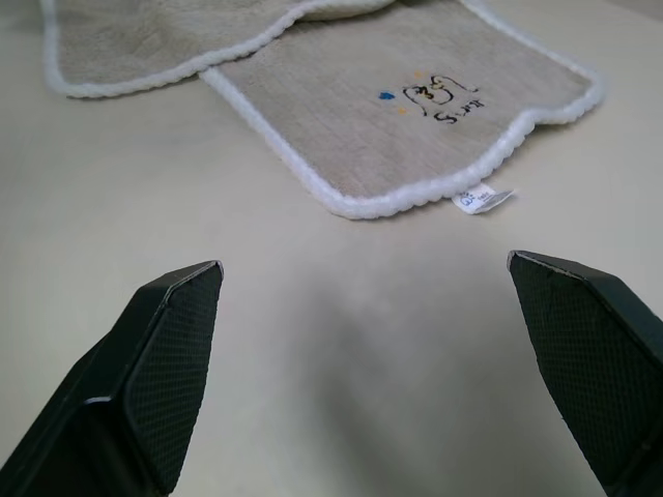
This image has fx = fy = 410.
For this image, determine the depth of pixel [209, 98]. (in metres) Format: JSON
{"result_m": 0.248}
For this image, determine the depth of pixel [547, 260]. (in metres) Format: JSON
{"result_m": 0.089}
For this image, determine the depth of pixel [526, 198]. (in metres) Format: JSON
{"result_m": 0.206}
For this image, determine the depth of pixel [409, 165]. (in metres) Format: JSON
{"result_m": 0.216}
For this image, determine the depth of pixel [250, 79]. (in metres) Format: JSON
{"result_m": 0.259}
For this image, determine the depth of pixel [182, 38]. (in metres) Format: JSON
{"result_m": 0.281}
